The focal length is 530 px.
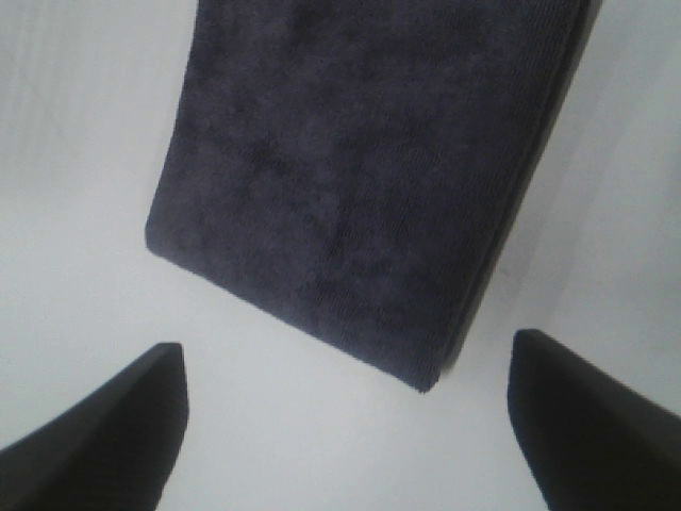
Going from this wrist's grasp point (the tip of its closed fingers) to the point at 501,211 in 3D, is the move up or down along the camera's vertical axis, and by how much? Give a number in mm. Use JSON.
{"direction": "up", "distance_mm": 41}

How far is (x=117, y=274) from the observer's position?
0.962 feet

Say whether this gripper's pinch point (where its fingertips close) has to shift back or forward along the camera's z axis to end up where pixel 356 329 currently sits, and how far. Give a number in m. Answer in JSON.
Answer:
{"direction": "forward", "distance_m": 0.103}

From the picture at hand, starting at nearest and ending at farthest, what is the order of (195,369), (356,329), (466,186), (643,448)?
(643,448) → (466,186) → (356,329) → (195,369)

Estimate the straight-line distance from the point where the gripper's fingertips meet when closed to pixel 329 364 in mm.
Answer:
130

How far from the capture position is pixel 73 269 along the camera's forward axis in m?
0.307

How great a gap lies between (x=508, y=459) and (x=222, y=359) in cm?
14.1

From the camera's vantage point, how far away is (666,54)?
180 millimetres

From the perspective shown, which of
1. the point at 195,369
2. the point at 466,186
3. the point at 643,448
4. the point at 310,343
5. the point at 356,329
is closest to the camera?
the point at 643,448

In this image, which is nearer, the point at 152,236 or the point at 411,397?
the point at 411,397

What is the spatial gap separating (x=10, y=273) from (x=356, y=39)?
0.860 ft

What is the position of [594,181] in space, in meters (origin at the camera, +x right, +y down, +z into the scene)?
(0.091, -0.020, 0.193)

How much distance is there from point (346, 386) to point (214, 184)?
0.111 meters

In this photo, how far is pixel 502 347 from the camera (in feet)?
0.703

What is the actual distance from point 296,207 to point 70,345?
182 mm

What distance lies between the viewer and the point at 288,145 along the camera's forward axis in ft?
0.744

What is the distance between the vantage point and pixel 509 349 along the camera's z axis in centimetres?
21.3

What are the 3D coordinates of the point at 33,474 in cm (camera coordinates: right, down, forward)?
(-4.0, 3.1, 6.9)

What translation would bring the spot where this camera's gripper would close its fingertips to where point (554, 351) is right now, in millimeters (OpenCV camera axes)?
(42, -9, -15)

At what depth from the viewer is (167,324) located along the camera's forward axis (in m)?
0.283

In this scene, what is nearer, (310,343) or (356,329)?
(356,329)

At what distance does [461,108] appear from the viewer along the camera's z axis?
0.193 m

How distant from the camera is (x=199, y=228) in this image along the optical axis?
0.251 metres

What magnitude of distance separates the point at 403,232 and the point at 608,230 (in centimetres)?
7.3

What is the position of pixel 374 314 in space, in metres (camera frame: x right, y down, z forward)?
(0.014, 0.032, 0.219)

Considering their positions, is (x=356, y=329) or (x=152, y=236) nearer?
(x=356, y=329)

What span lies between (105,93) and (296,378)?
0.176 metres
